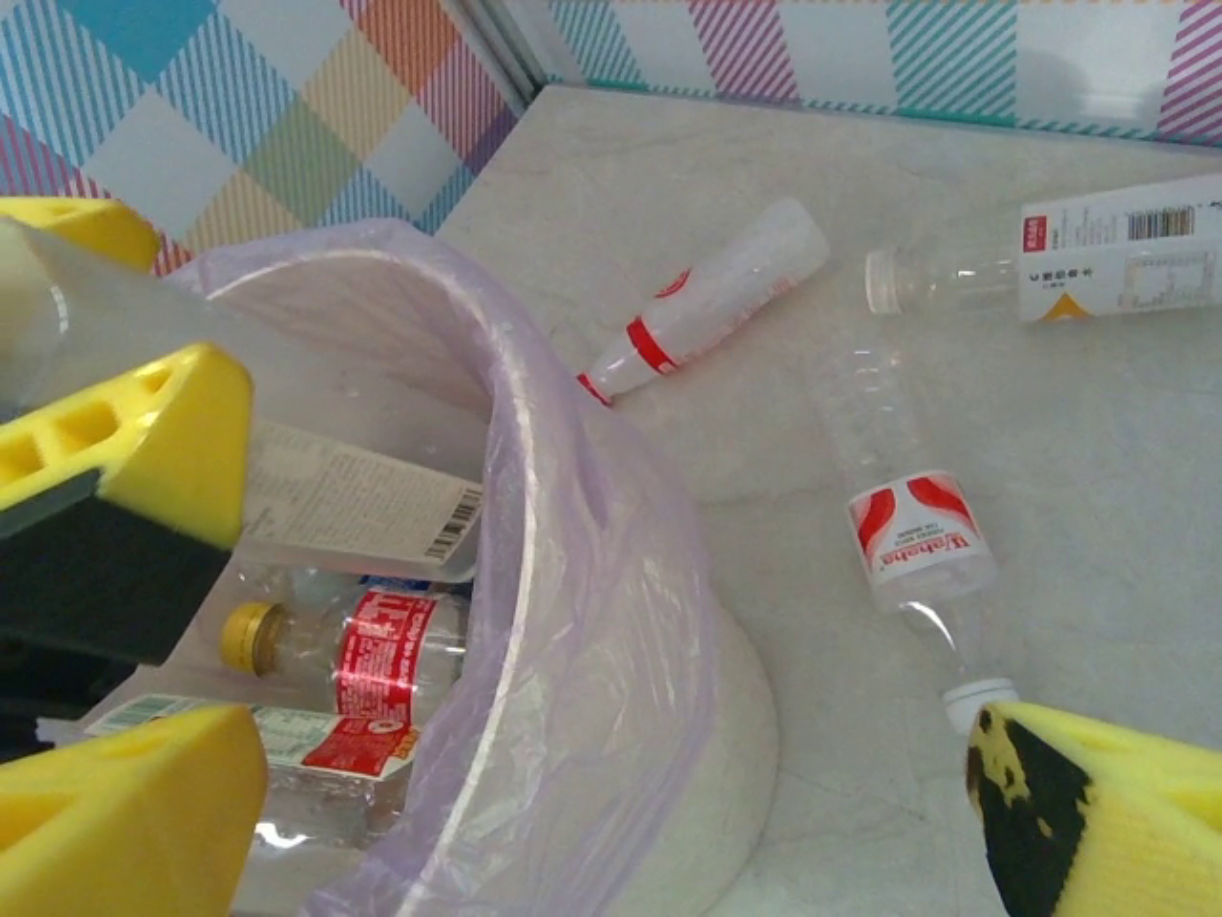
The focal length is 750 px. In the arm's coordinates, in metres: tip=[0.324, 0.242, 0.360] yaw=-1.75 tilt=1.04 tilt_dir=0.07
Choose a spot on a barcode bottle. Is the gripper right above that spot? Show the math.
Barcode bottle: at (358, 648)
Where the gripper would land: (893, 859)
Offset right in the image ≈ -0.159 m
Offset up in the image ≈ 0.067 m
Image right, in the arm's axes = (cos(yaw), sin(yaw)) = (cos(-1.75), sin(-1.75)) = (-0.178, -0.984)
Image up, in the arm's axes = (-sin(yaw), cos(yaw)) = (0.984, -0.178)
Move = offset right × image right + offset up × image up = -0.159 × (-0.178, -0.984) + 0.067 × (0.984, -0.178) = (0.094, 0.145) m
New position = tip + move = (0.324, 0.242) + (0.094, 0.145) = (0.418, 0.387) m
Distance to move = √(0.094² + 0.145²) = 0.173 m
Lined up (within 0.02 m)? 0.173 ≥ 0.02, so no
